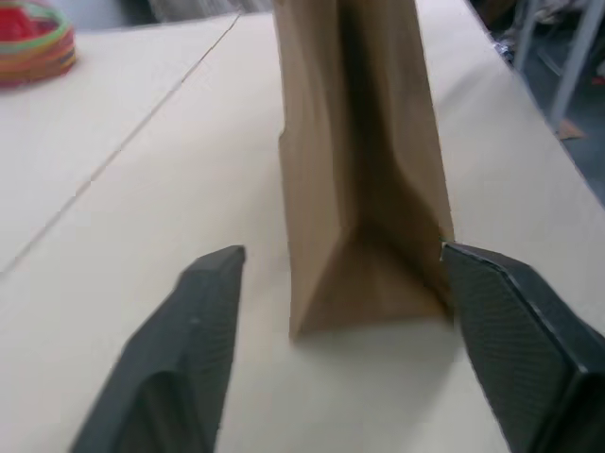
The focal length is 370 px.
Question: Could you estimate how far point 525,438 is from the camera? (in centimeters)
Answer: 6.7 cm

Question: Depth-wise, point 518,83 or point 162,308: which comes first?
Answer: Point 162,308

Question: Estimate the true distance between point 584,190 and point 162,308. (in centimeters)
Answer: 29.5 cm

